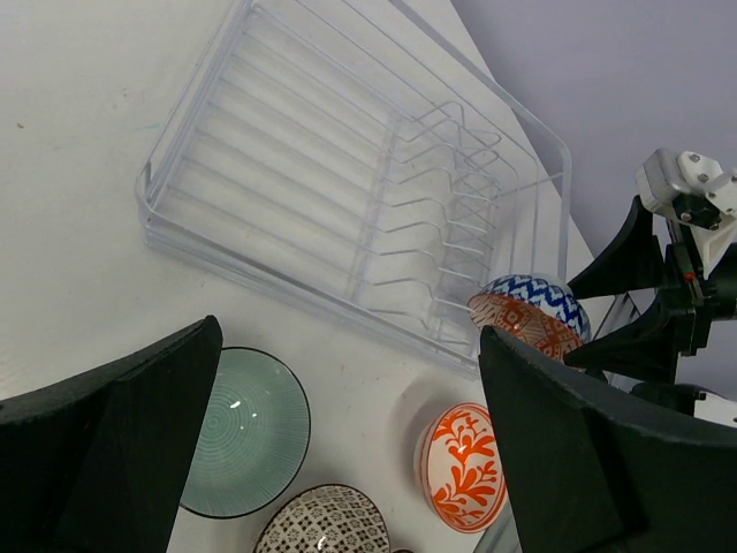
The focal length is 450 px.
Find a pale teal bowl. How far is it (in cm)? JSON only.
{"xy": [255, 434], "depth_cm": 35.4}
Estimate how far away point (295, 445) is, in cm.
33.8
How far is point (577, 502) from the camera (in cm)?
7.9
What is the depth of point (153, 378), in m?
0.10
